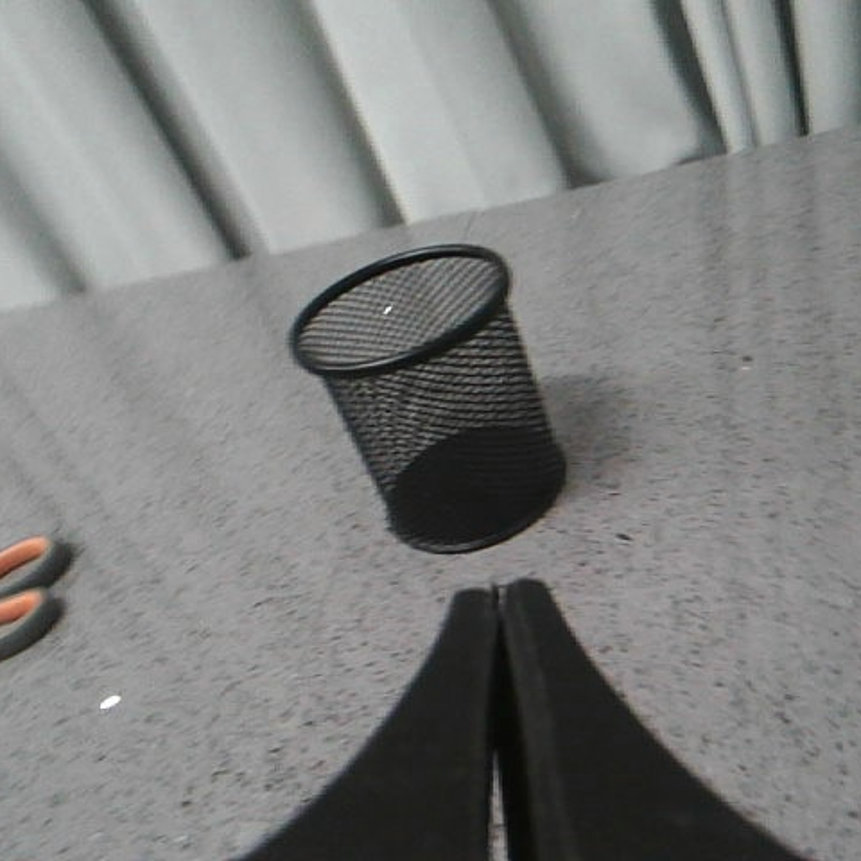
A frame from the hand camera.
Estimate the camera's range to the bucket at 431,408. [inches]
Around 13 in.
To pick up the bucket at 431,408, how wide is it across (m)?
Around 0.07 m.
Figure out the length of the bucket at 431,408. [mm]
Around 128 mm.
